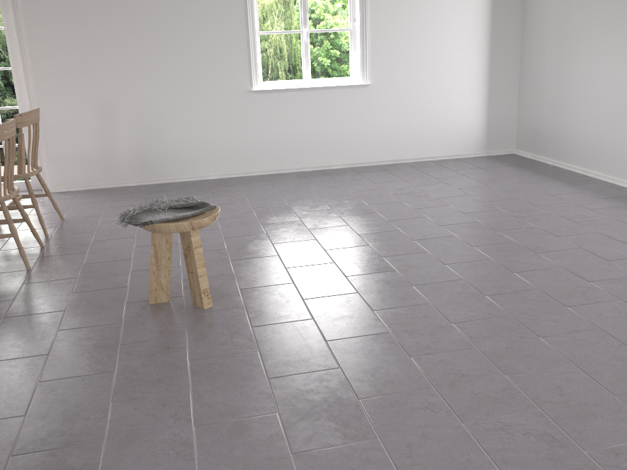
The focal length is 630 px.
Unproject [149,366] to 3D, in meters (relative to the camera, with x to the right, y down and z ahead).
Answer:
(-0.70, 0.56, 2.67)

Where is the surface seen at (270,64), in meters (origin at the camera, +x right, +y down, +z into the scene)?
(-0.43, -1.74, 6.43)

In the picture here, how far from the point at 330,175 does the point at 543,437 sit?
445cm

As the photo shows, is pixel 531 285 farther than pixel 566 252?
No

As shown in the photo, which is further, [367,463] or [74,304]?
[74,304]

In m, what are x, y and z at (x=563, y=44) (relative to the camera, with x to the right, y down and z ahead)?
(2.40, -1.83, 6.03)

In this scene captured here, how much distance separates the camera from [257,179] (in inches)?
248

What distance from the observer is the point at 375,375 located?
8.26 ft

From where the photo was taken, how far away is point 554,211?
4.72m

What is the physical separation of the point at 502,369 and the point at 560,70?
450 centimetres

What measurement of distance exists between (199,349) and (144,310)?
0.59 metres

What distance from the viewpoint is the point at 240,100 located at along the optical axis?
246 inches

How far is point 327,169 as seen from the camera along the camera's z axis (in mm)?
6634

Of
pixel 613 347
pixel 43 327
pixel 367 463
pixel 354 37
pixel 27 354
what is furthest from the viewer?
pixel 354 37

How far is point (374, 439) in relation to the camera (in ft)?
6.94

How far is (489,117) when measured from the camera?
6.90 meters

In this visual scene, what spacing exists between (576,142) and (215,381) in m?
4.75

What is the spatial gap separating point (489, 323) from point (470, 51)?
4482 mm

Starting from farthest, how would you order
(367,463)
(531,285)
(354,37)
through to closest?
(354,37) → (531,285) → (367,463)

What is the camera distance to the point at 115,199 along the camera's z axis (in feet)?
18.7

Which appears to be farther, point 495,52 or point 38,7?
point 495,52

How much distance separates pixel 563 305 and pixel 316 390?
1.42 meters

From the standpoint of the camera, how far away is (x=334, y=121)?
6528 mm
